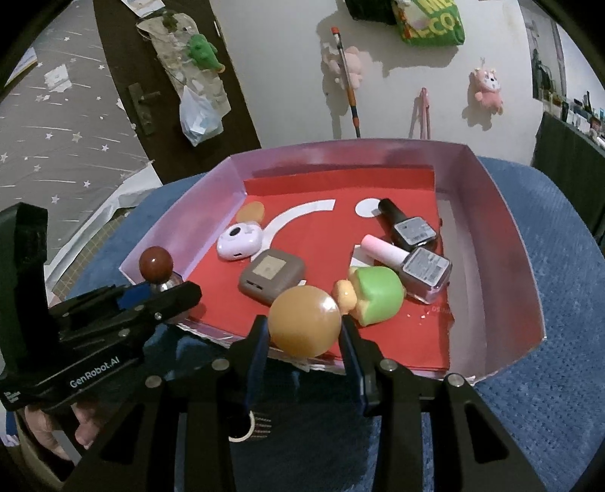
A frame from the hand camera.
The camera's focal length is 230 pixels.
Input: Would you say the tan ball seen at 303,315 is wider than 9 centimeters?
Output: no
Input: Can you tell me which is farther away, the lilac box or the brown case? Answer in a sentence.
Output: Of the lilac box and the brown case, the one with the larger depth is the brown case.
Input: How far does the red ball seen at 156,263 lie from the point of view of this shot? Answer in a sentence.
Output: Relative to the camera, the red ball seen at 156,263 sits at a depth of 13.9 centimeters.
